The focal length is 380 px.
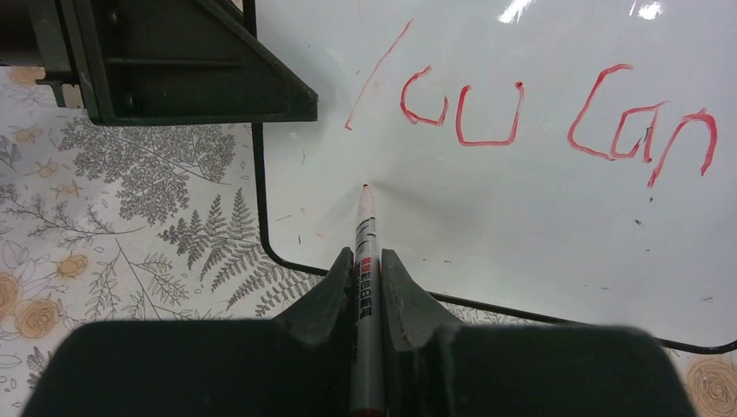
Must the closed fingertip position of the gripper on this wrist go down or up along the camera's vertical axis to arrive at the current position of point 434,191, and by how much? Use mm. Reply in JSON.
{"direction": "up", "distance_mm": 30}

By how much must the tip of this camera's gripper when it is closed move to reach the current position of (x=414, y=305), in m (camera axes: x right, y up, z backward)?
(0.011, -0.004, 0.060)

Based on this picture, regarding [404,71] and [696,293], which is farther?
[696,293]

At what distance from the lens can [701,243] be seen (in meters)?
0.191

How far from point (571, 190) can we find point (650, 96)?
0.052 meters

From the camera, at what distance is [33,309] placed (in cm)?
26.3

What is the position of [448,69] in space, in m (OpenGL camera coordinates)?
(0.034, 0.065, -0.170)

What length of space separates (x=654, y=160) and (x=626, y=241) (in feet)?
0.152

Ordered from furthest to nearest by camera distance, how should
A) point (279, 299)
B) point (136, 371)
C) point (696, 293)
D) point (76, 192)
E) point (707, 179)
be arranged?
1. point (76, 192)
2. point (279, 299)
3. point (696, 293)
4. point (707, 179)
5. point (136, 371)

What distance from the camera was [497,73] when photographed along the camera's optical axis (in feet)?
0.549

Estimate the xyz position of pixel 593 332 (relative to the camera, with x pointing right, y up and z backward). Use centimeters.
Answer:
(2.0, -1.1, -3.4)

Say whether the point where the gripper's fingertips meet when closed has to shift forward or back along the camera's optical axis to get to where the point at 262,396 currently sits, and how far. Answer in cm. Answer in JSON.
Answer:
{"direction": "back", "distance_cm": 11.3}

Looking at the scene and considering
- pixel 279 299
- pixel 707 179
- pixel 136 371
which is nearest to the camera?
pixel 136 371

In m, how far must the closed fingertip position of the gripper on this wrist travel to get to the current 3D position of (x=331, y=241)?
0.090

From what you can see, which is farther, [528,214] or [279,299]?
[279,299]

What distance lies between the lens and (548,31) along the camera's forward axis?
155 mm

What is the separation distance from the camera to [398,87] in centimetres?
17.8

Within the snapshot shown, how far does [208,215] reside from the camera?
11.48 inches

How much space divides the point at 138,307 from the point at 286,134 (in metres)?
0.173

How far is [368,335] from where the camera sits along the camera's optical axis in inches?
3.80

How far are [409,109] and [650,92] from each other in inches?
4.09

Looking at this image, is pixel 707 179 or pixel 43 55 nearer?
pixel 43 55

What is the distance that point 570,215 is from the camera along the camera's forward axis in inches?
7.73

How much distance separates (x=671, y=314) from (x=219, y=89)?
26.9 cm

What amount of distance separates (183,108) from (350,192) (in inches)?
3.68

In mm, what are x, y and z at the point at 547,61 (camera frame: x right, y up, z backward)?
(76, 65, -161)

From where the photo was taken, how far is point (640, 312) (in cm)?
21.9
